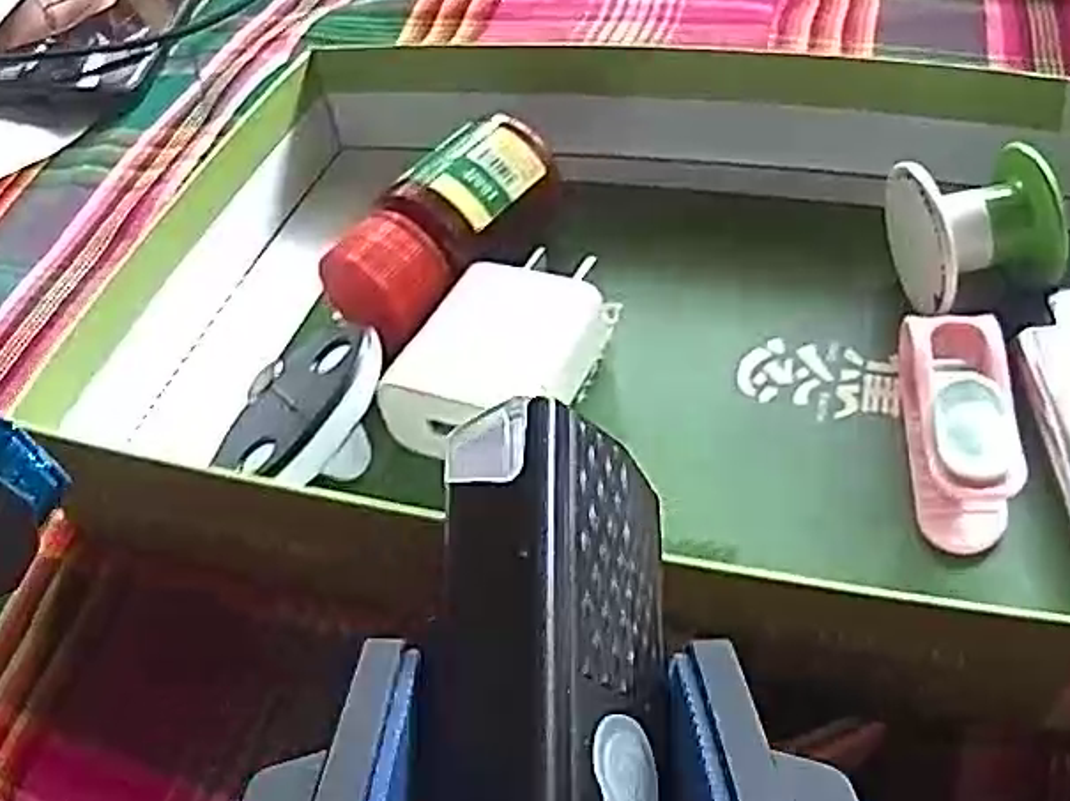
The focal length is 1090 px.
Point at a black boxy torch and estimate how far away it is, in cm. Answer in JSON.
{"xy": [549, 702], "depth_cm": 10.4}
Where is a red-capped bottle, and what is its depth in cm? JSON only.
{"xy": [443, 221], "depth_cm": 23.6}
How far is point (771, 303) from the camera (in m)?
0.240
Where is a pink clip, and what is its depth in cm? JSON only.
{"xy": [964, 442], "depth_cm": 17.8}
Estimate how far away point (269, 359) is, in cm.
25.6
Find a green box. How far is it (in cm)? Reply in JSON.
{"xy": [257, 151], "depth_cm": 27.6}
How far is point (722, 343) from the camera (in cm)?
23.4
